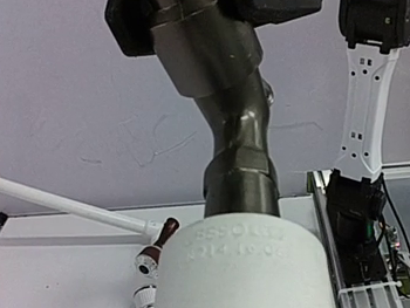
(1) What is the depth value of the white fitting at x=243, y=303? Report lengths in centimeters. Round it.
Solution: About 7 centimeters.
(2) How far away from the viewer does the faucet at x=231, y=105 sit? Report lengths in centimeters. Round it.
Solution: About 11 centimeters.
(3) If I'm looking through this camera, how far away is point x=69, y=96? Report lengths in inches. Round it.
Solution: About 29 inches.
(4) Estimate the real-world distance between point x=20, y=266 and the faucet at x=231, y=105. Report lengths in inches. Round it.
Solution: About 30 inches.
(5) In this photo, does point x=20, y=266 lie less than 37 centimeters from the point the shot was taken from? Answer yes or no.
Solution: No.
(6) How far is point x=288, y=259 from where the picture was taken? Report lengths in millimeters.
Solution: About 76 millimeters.
